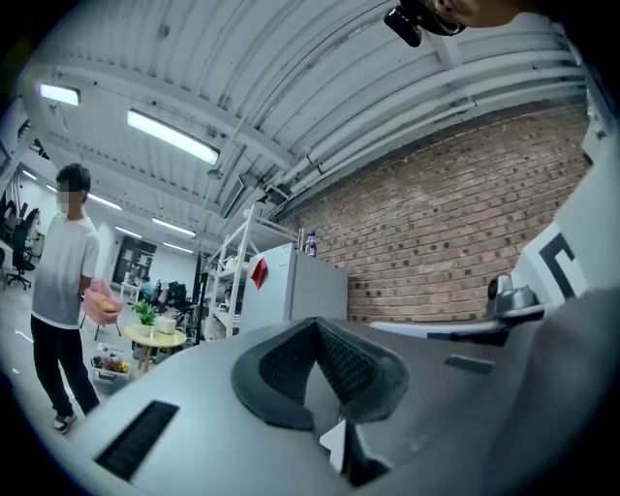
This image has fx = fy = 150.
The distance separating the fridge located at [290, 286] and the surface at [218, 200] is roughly 111.9 inches.
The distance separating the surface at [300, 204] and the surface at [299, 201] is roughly 3.7 inches.
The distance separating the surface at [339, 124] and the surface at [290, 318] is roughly 70.3 inches.
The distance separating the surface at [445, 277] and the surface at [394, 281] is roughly 11.9 inches.
